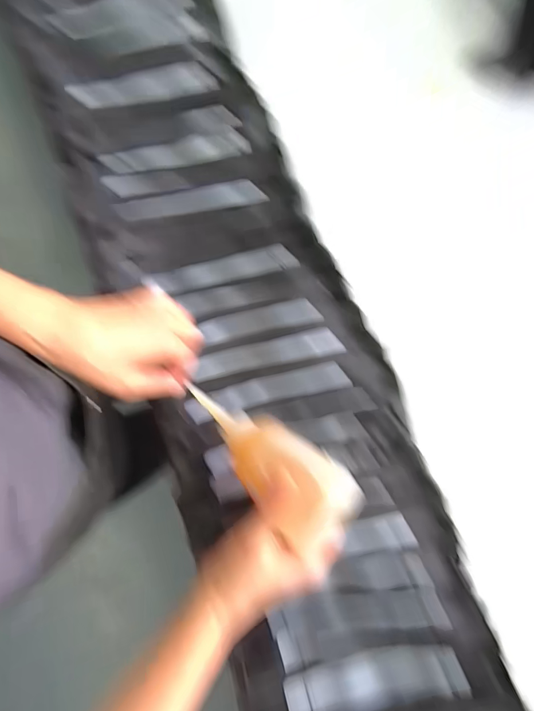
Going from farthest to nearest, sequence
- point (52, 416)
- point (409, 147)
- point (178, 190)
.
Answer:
point (409, 147) → point (178, 190) → point (52, 416)

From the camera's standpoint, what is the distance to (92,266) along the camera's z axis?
38.4 cm

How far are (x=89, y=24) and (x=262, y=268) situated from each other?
39.7cm

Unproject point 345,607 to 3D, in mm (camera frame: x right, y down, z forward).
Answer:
(76, 242, 352)

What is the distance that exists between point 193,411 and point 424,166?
0.53 metres

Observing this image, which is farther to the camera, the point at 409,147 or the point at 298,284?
the point at 409,147

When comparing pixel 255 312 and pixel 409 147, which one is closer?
pixel 255 312

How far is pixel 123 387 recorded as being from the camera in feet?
0.99

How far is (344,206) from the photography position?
0.63 meters

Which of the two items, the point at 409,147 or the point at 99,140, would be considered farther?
the point at 409,147

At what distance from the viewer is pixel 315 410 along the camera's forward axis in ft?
1.24

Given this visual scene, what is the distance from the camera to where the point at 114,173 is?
41.2cm

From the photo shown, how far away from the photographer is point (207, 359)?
38.5cm

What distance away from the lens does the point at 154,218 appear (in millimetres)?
403

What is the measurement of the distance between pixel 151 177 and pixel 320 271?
22.5 cm

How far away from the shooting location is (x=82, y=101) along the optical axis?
44.1 centimetres

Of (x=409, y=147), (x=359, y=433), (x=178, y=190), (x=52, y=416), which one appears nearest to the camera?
(x=52, y=416)

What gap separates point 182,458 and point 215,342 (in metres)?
0.12

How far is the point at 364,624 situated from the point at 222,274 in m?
0.38

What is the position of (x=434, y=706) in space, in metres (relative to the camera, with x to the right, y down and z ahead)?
(0.150, 0.315, 0.329)

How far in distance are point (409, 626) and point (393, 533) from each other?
0.08 m

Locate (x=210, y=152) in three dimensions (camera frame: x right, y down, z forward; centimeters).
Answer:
(-6.5, -23.5, 42.6)

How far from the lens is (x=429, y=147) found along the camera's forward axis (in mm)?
564
